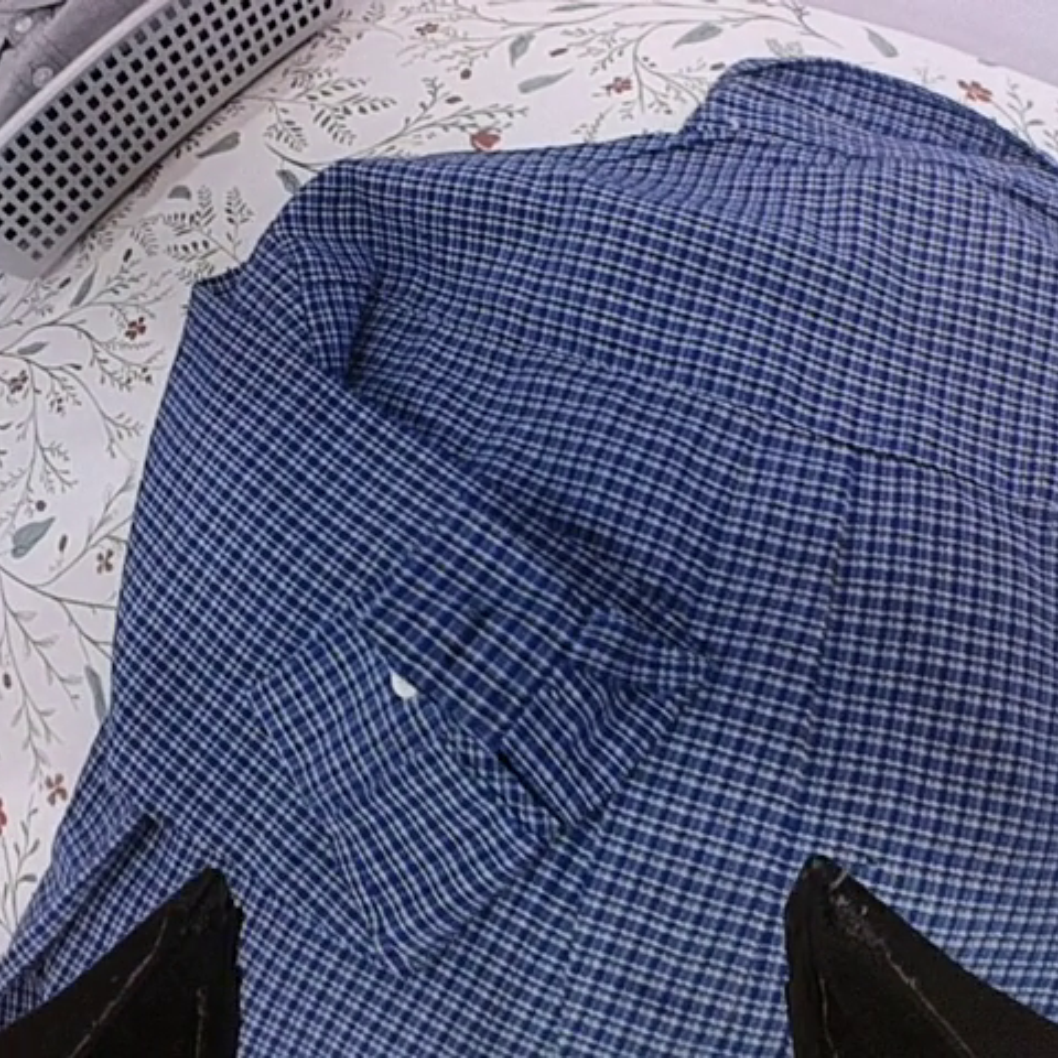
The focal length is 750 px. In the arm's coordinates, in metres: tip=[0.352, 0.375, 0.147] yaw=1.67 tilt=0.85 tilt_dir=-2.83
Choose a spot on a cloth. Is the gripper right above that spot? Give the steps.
Cloth: at (657, 519)
Going straight down, the gripper lands at: (612, 853)
Offset right in the image ≈ 0.022 m
Offset up in the image ≈ 0.105 m
Image right, in the arm's axes = (cos(yaw), sin(yaw)) = (cos(1.67), sin(1.67)) = (-0.099, 0.995)
Image up, in the arm's axes = (-sin(yaw), cos(yaw)) = (-0.995, -0.099)
Move = offset right × image right + offset up × image up = 0.022 × (-0.099, 0.995) + 0.105 × (-0.995, -0.099) = (-0.107, 0.011) m
Target = tip + move = (0.352, 0.375) + (-0.107, 0.011) = (0.245, 0.386) m
Length of the move = √((-0.107)² + 0.011²) = 0.108 m
Lined up (within 0.02 m)? 0.108 ≥ 0.02, so no
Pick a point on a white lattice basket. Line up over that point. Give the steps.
White lattice basket: at (168, 67)
Going straight down, the gripper lands at: (612, 853)
Offset right in the image ≈ -0.203 m
Offset up in the image ≈ 0.384 m
Image right, in the arm's axes = (cos(yaw), sin(yaw)) = (cos(1.67), sin(1.67)) = (-0.099, 0.995)
Image up, in the arm's axes = (-sin(yaw), cos(yaw)) = (-0.995, -0.099)
Move = offset right × image right + offset up × image up = -0.203 × (-0.099, 0.995) + 0.384 × (-0.995, -0.099) = (-0.362, -0.240) m
Target = tip + move = (0.352, 0.375) + (-0.362, -0.240) = (-0.010, 0.135) m
Length of the move = √((-0.362)² + (-0.240)²) = 0.434 m
Lined up before the move (within 0.02 m)? 0.434 ≥ 0.02, so no
